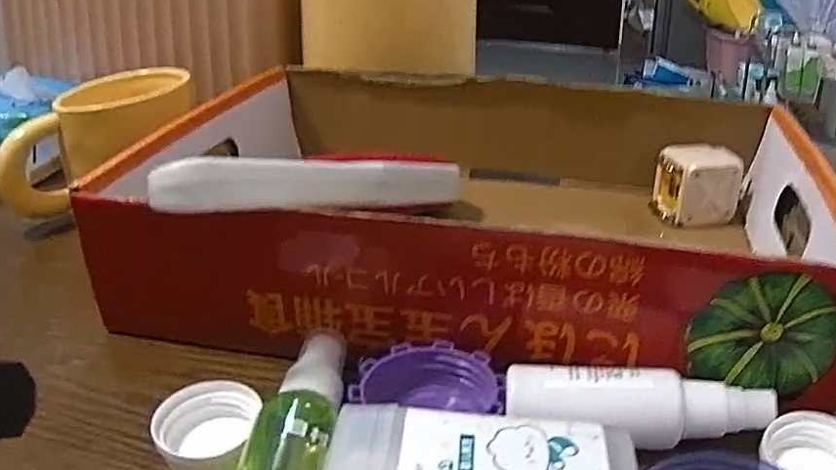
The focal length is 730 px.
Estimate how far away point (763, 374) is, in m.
0.259
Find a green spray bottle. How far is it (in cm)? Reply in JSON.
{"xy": [286, 443], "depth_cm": 19.5}
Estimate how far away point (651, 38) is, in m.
3.106
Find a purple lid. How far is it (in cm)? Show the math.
Position in the image: (423, 374)
Opposite edges: (357, 369), (501, 381)
Size in the image = sqrt((501 - 357)**2 + (381 - 369)**2) = 144 px
Real size ~ 5.1 cm
Distance from the camera = focal length * real size / size in the image = 730 * 5.1 / 144 = 25.9 cm
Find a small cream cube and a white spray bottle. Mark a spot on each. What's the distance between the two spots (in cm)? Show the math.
Small cream cube: pixel (697, 184), depth ~ 40.4 cm
White spray bottle: pixel (636, 405), depth ~ 23.9 cm
Difference in the image plane ~ 12.2 cm
Depth difference = 40.4 - 23.9 = 16.5 cm
Total distance = sqrt(difference in the image plane**2 + depth difference**2) = sqrt(12.2**2 + 16.5**2) = 20.5 cm
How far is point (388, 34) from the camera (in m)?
0.494
